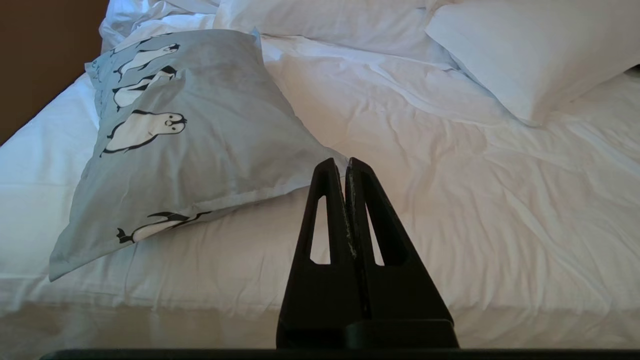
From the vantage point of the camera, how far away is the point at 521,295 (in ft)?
1.515

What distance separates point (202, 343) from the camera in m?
0.498

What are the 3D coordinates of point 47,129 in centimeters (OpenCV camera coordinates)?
(-54.9, -10.4, 64.7)

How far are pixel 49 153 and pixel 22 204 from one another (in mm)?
124

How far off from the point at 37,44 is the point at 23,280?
5.653 feet

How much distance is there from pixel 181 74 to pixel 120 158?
6.44 inches

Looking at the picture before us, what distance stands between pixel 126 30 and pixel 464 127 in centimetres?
118.5

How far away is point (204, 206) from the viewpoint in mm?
427

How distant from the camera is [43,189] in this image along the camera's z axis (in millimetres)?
529

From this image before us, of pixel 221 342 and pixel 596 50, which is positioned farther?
pixel 596 50

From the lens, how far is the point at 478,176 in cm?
60.9

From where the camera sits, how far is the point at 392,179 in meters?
0.589

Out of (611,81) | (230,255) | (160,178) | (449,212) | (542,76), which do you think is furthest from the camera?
(611,81)

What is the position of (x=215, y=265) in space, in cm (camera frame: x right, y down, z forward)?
(-15.1, 12.1, 46.5)

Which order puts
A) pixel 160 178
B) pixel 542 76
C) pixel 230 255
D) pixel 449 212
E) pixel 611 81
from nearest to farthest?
pixel 160 178 < pixel 230 255 < pixel 449 212 < pixel 542 76 < pixel 611 81

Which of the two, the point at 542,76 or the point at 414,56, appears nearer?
the point at 542,76

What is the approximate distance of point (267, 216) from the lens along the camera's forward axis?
51.1 centimetres

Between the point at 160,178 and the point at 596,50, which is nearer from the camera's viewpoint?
the point at 160,178

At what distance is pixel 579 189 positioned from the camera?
0.595m

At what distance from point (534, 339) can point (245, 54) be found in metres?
0.684

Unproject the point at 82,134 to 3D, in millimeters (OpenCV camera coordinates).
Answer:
(-471, -93, 638)

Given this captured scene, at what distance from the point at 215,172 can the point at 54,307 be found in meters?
0.311

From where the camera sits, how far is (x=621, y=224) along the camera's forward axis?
0.536m
